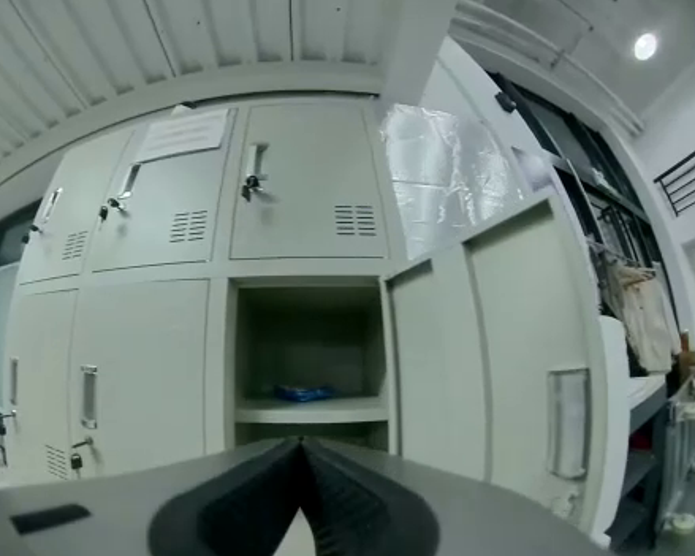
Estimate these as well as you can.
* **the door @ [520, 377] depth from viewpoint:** 7.8 inches
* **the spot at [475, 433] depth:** 8.3 inches
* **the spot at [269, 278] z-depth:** 14.1 inches
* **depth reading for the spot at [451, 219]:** 20.8 inches
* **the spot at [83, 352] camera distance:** 9.8 inches
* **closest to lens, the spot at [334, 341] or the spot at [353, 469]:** the spot at [353, 469]
